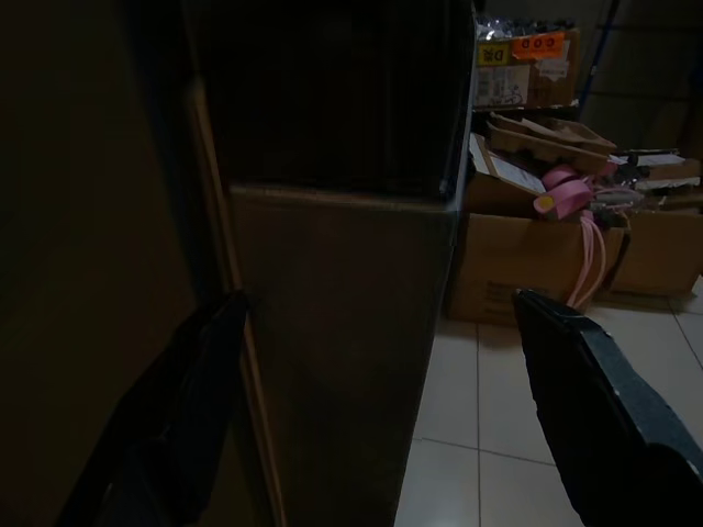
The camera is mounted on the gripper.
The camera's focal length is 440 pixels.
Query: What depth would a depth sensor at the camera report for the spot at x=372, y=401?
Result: Its depth is about 12.7 cm.
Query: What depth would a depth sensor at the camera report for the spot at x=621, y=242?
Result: Its depth is about 100.1 cm.
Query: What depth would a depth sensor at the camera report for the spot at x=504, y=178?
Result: Its depth is about 99.6 cm.
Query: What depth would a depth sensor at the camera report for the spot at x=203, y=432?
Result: Its depth is about 7.7 cm.
